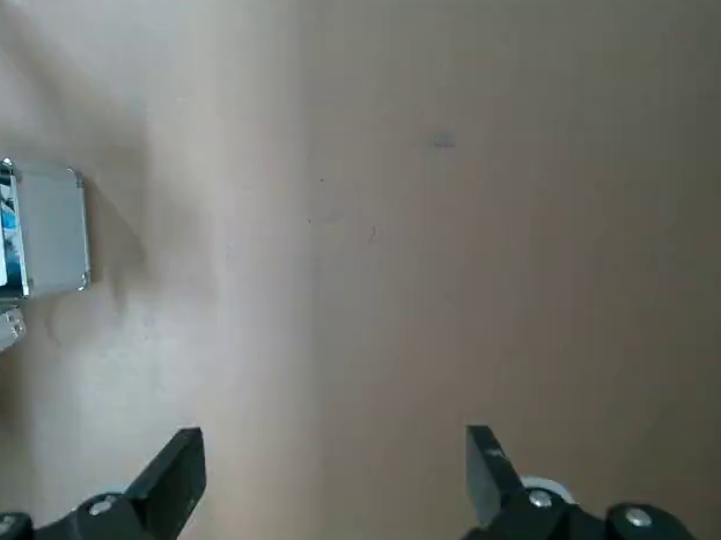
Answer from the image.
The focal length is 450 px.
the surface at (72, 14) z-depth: 59 centimetres.
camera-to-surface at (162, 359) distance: 63 centimetres.
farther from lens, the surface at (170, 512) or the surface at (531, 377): The surface at (531, 377).
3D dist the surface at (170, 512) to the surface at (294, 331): 50 centimetres.
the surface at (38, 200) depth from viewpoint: 52 centimetres.
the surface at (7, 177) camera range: 49 centimetres.
